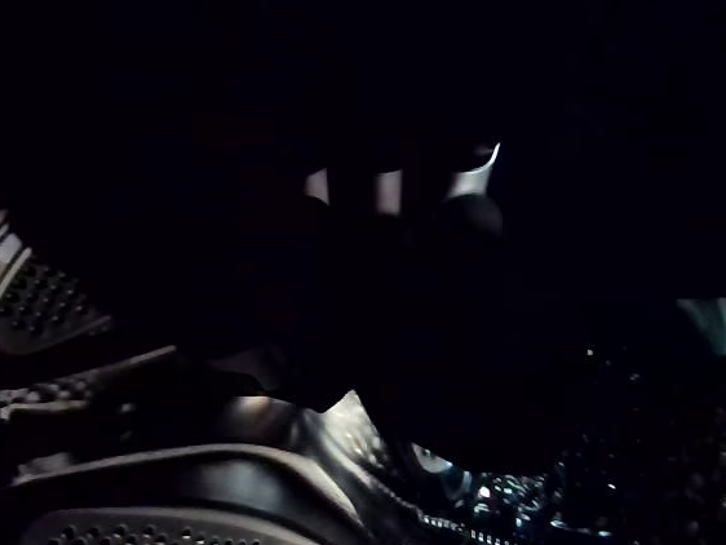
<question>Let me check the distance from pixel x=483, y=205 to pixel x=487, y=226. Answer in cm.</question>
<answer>About 0.4 centimeters.</answer>
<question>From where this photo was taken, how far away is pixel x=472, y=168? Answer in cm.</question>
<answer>About 7.5 centimeters.</answer>
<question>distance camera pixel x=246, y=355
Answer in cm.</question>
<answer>About 8.9 centimeters.</answer>
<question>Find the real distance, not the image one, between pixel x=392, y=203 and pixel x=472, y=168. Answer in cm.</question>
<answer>About 1.7 centimeters.</answer>
